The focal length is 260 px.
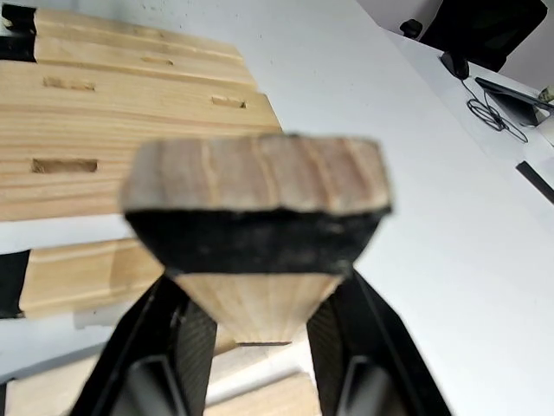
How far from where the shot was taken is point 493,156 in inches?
18.64

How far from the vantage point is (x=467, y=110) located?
547mm

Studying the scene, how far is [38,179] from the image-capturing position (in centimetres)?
16.1

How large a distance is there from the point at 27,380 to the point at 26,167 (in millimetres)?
121

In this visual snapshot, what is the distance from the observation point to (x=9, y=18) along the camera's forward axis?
238mm

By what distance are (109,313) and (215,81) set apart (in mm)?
242

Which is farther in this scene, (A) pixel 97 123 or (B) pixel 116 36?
(B) pixel 116 36

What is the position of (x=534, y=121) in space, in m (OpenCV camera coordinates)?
(0.694, -0.266, 0.684)

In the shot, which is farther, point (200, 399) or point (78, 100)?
point (78, 100)

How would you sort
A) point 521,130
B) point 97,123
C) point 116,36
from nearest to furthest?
point 97,123
point 116,36
point 521,130

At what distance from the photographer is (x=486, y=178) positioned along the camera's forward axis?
41.7 centimetres

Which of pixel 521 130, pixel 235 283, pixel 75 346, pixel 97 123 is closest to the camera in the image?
pixel 235 283

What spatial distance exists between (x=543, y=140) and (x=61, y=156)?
92.8 centimetres

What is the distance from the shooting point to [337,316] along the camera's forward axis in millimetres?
63

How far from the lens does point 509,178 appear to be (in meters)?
0.444

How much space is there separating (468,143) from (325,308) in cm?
53.8

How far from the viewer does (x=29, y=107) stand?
0.184m

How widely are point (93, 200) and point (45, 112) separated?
0.084m

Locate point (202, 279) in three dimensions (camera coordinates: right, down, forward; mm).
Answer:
(-14, 11, 53)

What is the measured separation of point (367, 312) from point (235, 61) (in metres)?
0.345

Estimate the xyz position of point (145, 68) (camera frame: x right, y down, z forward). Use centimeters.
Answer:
(-12.1, -14.8, 25.3)

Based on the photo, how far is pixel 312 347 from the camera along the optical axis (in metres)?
0.083
